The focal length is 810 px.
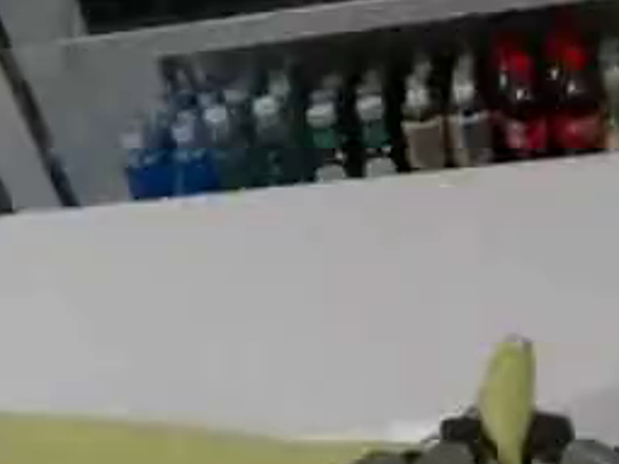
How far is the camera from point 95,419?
1.004 feet

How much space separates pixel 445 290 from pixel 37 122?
1003mm

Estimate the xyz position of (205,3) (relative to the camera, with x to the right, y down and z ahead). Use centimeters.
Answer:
(-13.7, -31.6, 118.4)

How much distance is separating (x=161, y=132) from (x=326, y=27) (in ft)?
1.163

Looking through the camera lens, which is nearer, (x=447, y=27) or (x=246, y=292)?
(x=246, y=292)

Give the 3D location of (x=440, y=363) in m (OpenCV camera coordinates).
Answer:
(0.047, 0.047, 0.283)

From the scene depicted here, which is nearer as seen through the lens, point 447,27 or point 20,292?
point 20,292

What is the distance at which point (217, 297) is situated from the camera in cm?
36.5

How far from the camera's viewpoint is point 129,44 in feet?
3.957

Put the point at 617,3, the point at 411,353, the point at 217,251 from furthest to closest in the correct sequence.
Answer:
1. the point at 617,3
2. the point at 217,251
3. the point at 411,353

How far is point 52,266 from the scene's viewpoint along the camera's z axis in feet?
1.418

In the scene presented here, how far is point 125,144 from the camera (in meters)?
1.302

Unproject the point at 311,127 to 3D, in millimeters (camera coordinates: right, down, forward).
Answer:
(9, -155, 1233)

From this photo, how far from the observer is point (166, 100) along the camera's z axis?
140.9 cm

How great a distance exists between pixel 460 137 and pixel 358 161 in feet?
0.586

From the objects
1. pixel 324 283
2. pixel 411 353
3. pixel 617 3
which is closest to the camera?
pixel 411 353

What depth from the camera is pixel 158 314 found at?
14.34 inches

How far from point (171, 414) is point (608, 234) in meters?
0.189

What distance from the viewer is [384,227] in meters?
0.383

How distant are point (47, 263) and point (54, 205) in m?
1.736

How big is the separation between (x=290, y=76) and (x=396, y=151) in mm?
226

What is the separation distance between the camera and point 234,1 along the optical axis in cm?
116.9

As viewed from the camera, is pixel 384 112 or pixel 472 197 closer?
pixel 472 197
